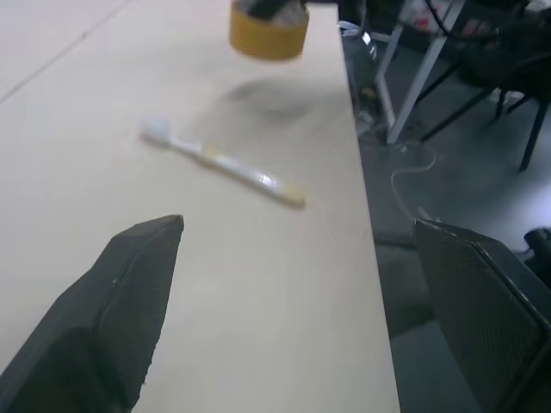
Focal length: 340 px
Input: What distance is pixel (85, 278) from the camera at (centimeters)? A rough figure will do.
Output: 6 cm
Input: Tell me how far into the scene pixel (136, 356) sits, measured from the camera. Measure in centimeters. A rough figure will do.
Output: 7 cm
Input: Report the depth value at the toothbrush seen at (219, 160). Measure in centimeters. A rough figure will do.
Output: 33 cm
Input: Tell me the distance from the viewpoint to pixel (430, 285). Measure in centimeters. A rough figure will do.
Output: 9 cm
